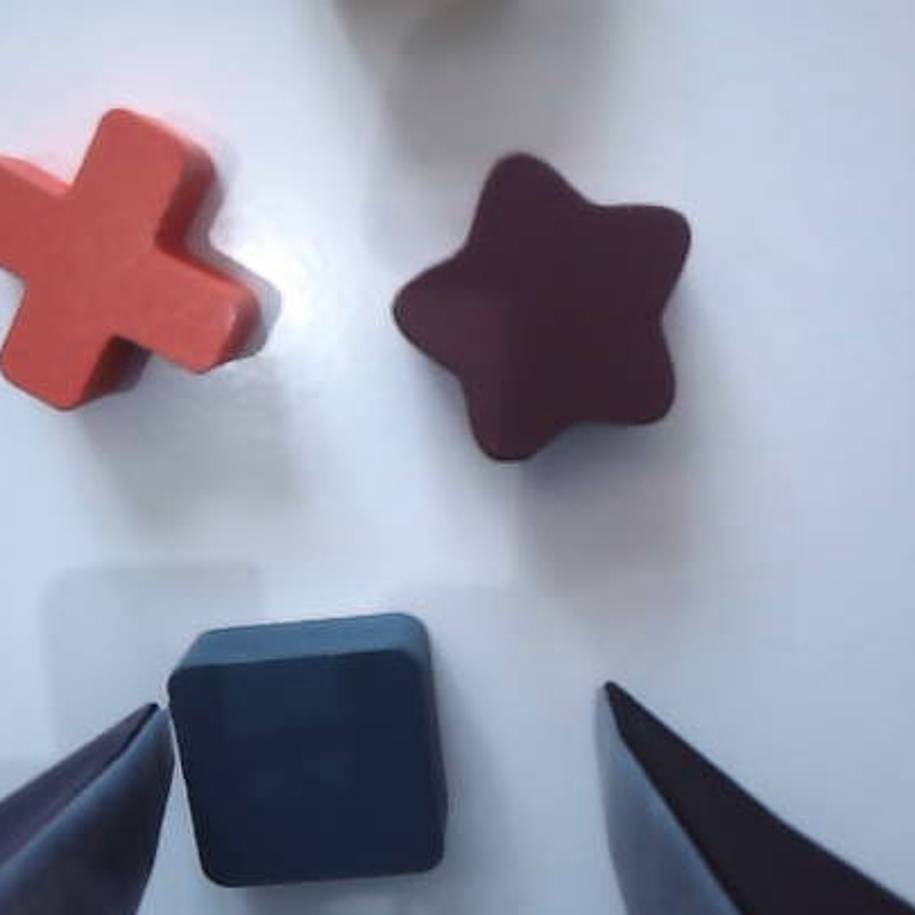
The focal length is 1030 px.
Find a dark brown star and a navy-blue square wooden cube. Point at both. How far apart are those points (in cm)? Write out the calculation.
Dark brown star: at (546, 311), depth ≈ 11.9 cm
Navy-blue square wooden cube: at (304, 719), depth ≈ 13.4 cm
Gap across the image ≈ 5.8 cm
Depth gap = 13.4 − 11.9 = 1.5 cm
Straight-line distance = √(gap across the image² + depth gap²) = √(5.8² + 1.5²) = 6.0 cm
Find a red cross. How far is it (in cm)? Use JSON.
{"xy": [93, 248], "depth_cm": 12.0}
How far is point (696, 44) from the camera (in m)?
0.122
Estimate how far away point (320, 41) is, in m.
0.124
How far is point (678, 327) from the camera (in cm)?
13.2
